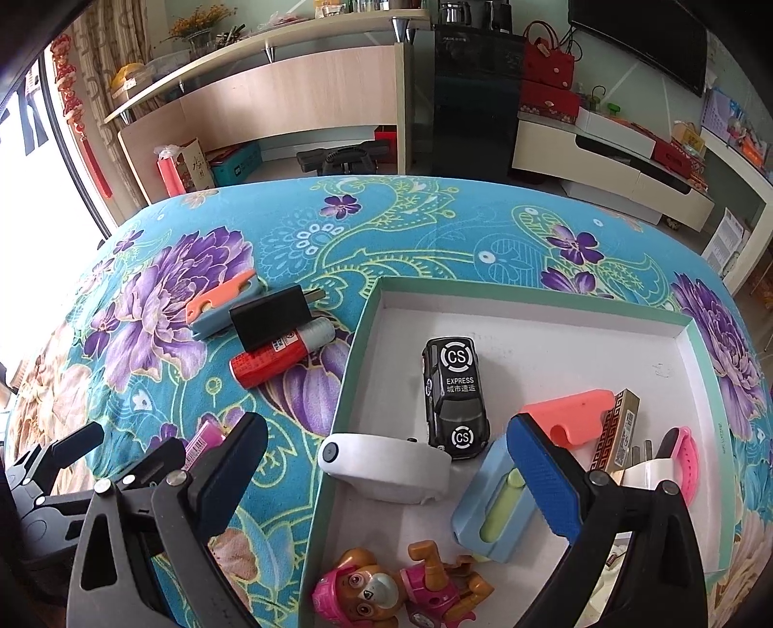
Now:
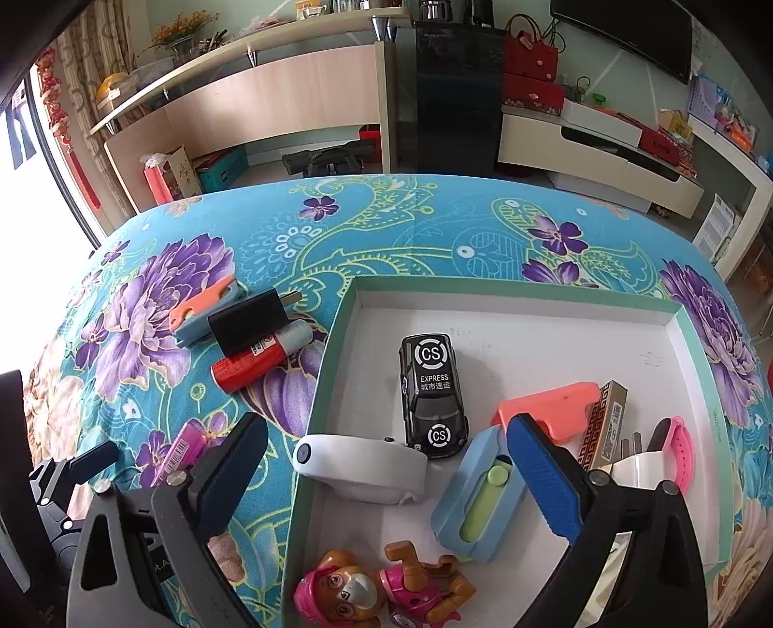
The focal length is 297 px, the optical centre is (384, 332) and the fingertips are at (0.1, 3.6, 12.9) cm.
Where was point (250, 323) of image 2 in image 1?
[272, 319]
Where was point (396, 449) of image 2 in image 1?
[420, 449]
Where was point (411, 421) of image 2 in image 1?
[435, 423]
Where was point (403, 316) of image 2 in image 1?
[426, 318]
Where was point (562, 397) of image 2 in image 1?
[580, 404]
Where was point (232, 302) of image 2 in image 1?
[252, 297]
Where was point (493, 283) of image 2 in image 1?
[515, 290]
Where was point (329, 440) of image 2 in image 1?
[355, 439]
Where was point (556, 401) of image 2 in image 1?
[574, 407]
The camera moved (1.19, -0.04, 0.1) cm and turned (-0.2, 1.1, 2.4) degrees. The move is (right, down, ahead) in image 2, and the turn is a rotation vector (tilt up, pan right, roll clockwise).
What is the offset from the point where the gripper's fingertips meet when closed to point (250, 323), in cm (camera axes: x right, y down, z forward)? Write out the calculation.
Same point in image 1: (272, 319)
Lens distortion: too large to triangulate
Depth by eye ~ 17.6 cm
Right of the camera ~ -8.6 cm
Down from the camera ~ -0.6 cm
From the fingertips = (right, down, depth) - fingertips = (-8.6, -0.6, 17.6) - (0.1, 3.6, 12.9) = (-8.7, -4.2, 4.7) cm
Between the fingers? no
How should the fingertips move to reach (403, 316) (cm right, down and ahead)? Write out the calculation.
Same point in image 1: (426, 318)
Lens distortion: small
With the camera's turn undone = (426, 318) rotated by (0.2, -1.1, -2.4) degrees = (420, 315)
Disparity in x = 420 - 403 = 17 px
Pixels from centre = 420 - 384 = 36 px
Depth = (focal length * move right - pixels from centre * move ahead) / disparity = (297 * 1.19 - 36 * 0.1) / 17 = (353.43 - 3.6) / 17 = 349.83 / 17 = 20.6 cm
Right of the camera = (x - centre x) * depth / focal length = (403 - 384) * 20.6 / 297 = 1.3 cm
Down from the camera = (y - centre y) * depth / focal length = (316 - 332) * 20.6 / 297 = -1.1 cm
From the fingertips = (right, down, depth) - fingertips = (1.3, -1.1, 20.6) - (0.1, 3.6, 12.9) = (1.2, -4.7, 7.7) cm
Between the fingers? no
